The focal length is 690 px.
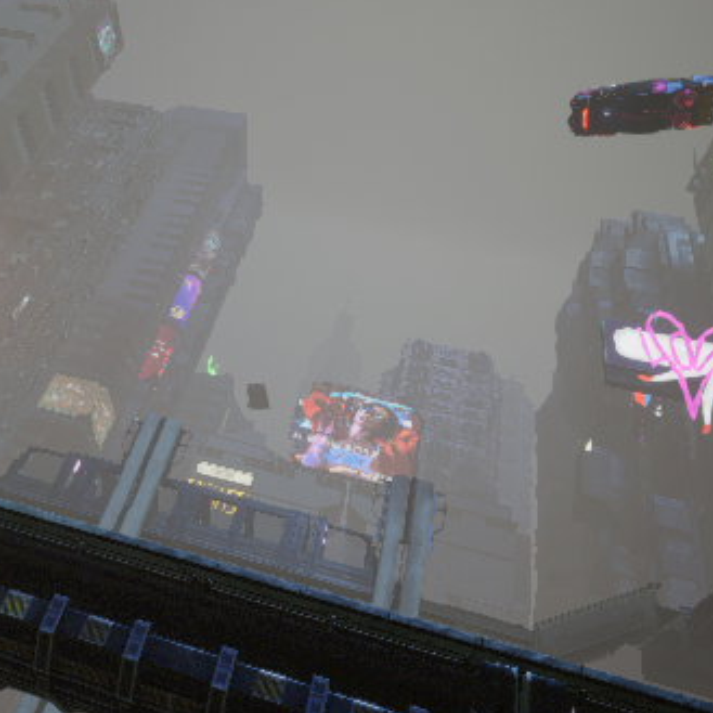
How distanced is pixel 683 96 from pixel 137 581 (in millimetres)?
23001

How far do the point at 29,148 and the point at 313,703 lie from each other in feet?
235

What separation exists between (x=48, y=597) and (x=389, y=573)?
26127 millimetres

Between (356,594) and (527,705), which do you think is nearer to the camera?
(527,705)

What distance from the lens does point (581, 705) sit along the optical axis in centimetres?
1041

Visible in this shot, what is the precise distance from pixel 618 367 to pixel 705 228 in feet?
106

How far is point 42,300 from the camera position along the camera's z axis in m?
72.2

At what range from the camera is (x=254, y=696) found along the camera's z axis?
33.1 feet

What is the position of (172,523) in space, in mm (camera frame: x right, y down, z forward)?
(-10020, 8686, 36593)

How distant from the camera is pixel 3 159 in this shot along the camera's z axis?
207ft

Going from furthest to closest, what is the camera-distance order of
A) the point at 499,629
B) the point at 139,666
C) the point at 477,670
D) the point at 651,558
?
the point at 651,558, the point at 499,629, the point at 477,670, the point at 139,666

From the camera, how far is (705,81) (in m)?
24.3

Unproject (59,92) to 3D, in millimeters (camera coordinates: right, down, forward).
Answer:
(-33376, -29643, 70650)

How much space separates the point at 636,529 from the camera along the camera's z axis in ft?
252

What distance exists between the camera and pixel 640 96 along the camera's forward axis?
80.3 ft

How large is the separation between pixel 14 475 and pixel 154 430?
8.30 meters

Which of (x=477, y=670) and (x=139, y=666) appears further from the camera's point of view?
(x=477, y=670)

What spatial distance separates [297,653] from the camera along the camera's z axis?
1035cm

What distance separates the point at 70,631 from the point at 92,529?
145 centimetres

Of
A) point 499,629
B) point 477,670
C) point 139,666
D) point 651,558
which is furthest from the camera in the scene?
point 651,558

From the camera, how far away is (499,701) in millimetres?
10431

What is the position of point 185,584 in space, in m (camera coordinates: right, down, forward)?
(-2.69, 3.41, 10.63)
